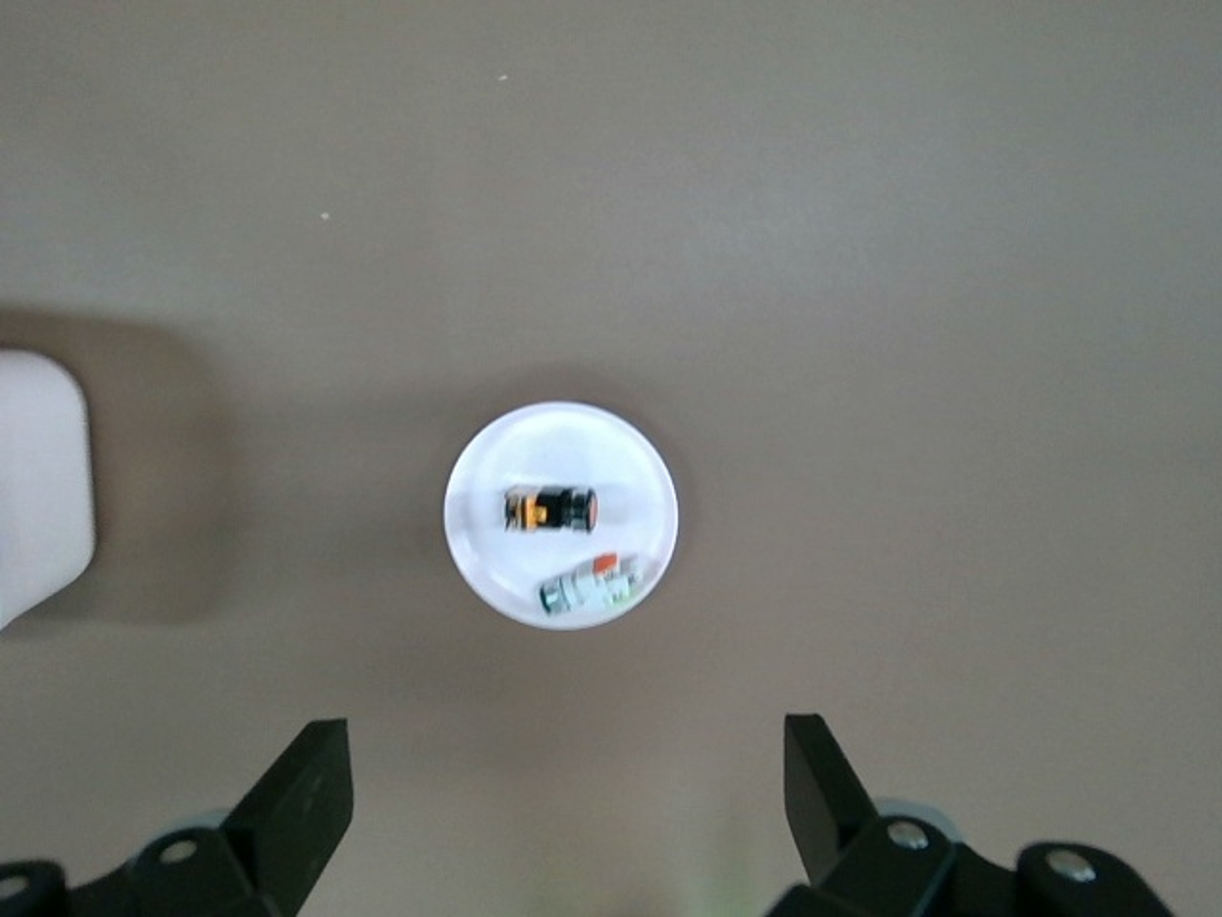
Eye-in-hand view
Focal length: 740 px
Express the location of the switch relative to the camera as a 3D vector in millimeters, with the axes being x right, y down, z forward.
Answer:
(-49, 35, 570)
